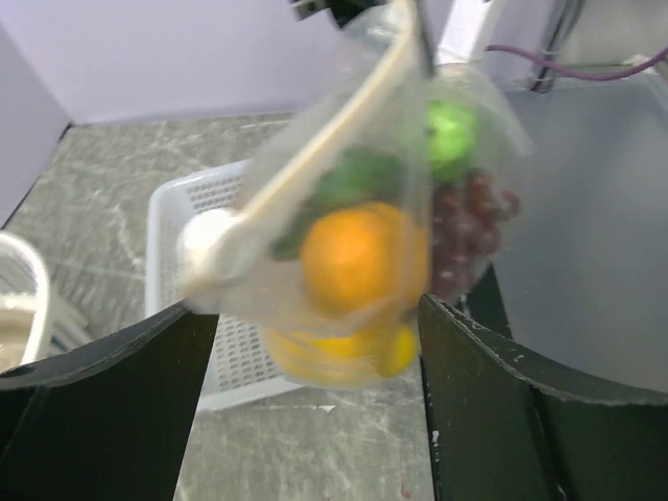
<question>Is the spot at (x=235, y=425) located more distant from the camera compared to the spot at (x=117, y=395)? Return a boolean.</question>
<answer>true</answer>
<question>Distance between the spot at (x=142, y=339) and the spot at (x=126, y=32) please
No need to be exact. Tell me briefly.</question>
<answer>Looks like 34 inches.</answer>
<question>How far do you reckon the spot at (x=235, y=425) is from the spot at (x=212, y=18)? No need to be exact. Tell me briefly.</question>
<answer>About 27 inches apart.</answer>
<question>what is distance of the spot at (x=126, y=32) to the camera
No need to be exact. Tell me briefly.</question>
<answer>Roughly 30 inches.</answer>
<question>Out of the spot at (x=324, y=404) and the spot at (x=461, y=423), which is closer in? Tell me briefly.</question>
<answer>Pretty sure it's the spot at (x=461, y=423).</answer>
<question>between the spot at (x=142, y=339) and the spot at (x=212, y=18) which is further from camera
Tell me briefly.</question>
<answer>Looks like the spot at (x=212, y=18).</answer>
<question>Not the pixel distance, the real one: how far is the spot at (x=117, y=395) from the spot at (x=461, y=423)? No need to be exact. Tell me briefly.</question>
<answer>approx 3 inches</answer>
